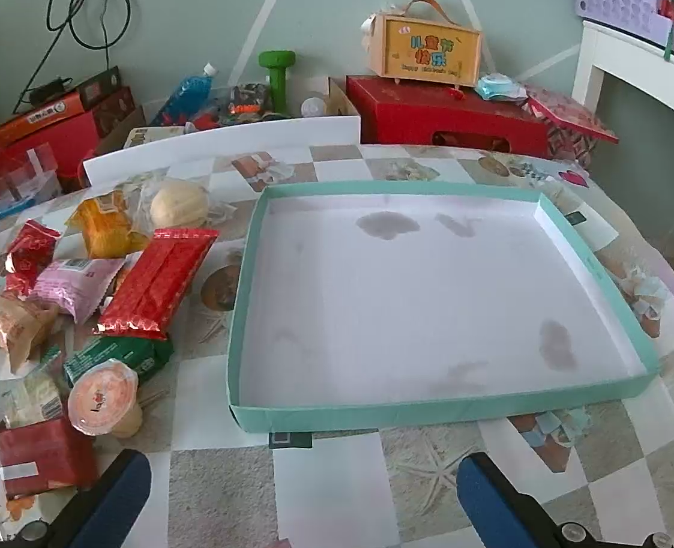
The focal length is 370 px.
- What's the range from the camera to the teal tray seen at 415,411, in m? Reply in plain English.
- Seen from the camera, the teal tray seen at 415,411 lies at a depth of 0.182 meters.
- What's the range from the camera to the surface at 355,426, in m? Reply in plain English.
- Seen from the camera, the surface at 355,426 lies at a depth of 0.190 meters.
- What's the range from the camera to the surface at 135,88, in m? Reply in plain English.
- Seen from the camera, the surface at 135,88 lies at a depth of 0.650 meters.
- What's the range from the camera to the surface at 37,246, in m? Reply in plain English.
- Seen from the camera, the surface at 37,246 lies at a depth of 0.273 meters.
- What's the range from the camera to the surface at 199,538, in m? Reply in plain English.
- Seen from the camera, the surface at 199,538 lies at a depth of 0.144 meters.
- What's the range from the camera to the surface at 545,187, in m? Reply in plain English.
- Seen from the camera, the surface at 545,187 lies at a depth of 0.413 meters.
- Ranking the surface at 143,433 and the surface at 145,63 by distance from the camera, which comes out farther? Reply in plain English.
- Of the two, the surface at 143,433 and the surface at 145,63, the farther is the surface at 145,63.
